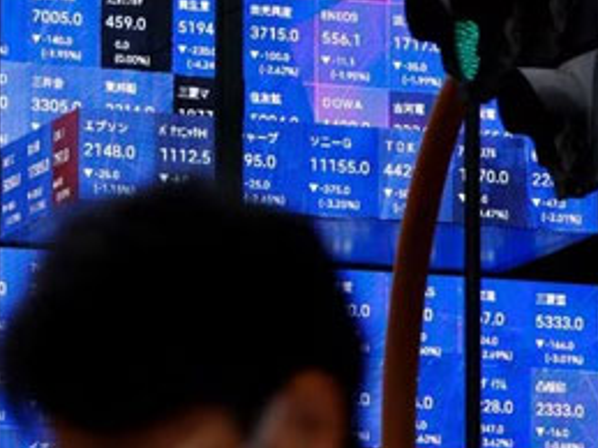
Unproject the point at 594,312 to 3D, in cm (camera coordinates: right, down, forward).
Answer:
(101, 30, 1382)

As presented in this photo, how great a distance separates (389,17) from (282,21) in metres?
0.36

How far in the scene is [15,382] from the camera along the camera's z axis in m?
3.08

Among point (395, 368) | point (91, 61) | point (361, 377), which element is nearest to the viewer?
point (361, 377)

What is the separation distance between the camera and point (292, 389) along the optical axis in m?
3.10

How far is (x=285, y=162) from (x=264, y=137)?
111mm

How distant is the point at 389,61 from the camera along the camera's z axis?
1377cm

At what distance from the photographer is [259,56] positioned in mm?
13665

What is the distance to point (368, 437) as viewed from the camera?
1321cm

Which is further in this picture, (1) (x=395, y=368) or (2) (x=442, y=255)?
(2) (x=442, y=255)

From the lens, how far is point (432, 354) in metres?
13.6

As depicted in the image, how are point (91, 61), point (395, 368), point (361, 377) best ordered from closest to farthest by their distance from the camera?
point (361, 377)
point (395, 368)
point (91, 61)

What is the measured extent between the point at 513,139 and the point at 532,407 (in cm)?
91

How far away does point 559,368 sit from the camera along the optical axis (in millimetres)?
13772

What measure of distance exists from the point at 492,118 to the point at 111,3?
1.36 metres

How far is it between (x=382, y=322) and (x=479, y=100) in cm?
614

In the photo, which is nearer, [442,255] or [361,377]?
[361,377]

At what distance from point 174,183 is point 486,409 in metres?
10.6

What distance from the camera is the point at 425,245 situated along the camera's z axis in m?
6.98

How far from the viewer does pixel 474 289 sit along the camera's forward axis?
8.57 metres

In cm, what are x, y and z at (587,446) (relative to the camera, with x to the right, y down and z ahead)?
(98, 75, 1373)

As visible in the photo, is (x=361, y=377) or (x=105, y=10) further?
(x=105, y=10)

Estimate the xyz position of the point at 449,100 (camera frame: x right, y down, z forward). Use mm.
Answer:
(268, -220, 7230)
